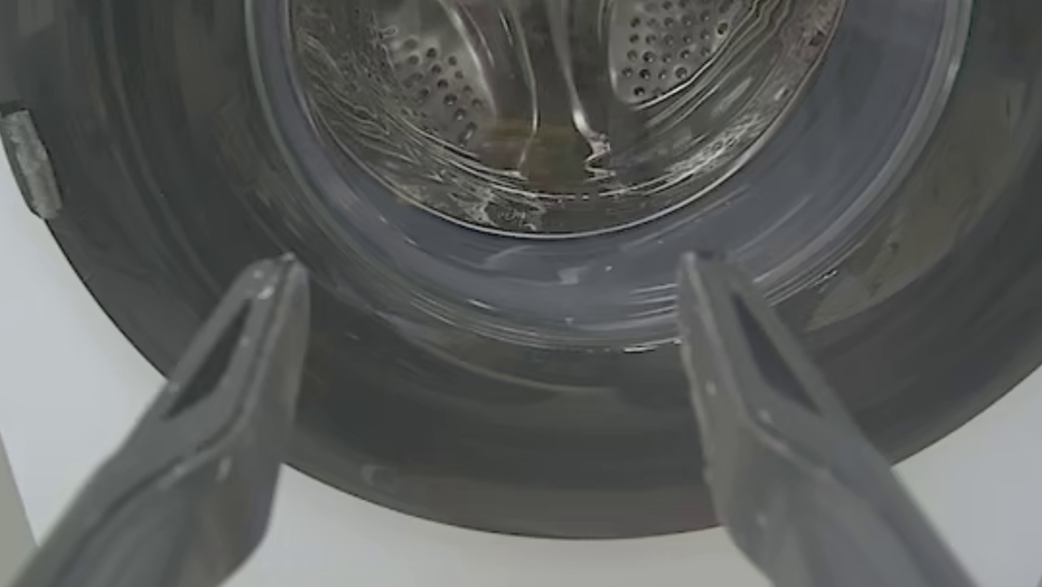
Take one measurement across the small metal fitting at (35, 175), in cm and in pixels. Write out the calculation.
Real size ≈ 4.9 cm
Edge pixels: (7, 105), (53, 220)
Apparent size = √((53 - 7)² + (220 - 105)²) = 124 px
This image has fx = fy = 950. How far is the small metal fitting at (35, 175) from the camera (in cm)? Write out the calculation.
Depth = focal length × real size / apparent size = 950 × 4.9 / 124 = 37.5 cm
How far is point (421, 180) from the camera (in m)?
0.48
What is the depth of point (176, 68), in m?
0.39
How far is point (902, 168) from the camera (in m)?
0.43
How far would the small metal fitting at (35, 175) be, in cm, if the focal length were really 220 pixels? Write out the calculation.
Depth = focal length × real size / apparent size = 220 × 4.9 / 124 = 8.7 cm
